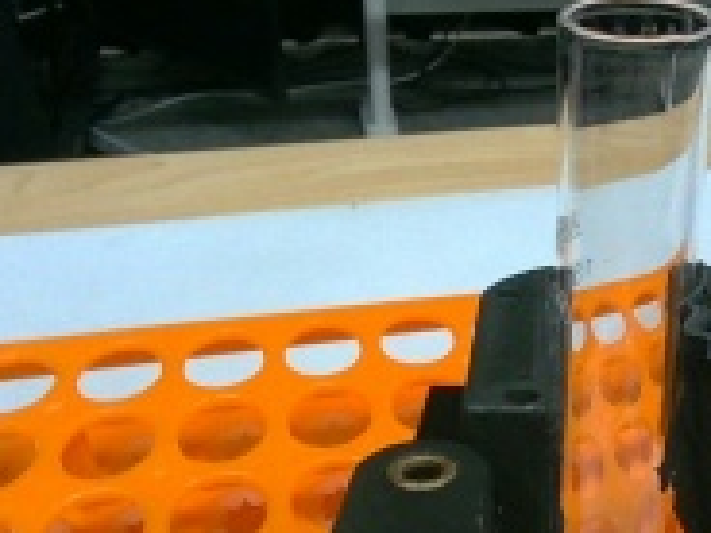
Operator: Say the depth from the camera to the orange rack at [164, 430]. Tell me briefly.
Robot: Looks like 0.187 m.
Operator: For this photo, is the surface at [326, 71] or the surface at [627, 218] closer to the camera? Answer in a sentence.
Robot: The nearer one is the surface at [627, 218].
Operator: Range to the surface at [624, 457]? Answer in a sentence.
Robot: I'd estimate 0.084 m.
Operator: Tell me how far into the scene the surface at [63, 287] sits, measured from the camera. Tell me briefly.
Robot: About 0.313 m.
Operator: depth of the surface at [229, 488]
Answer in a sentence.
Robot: I'd say 0.176 m.
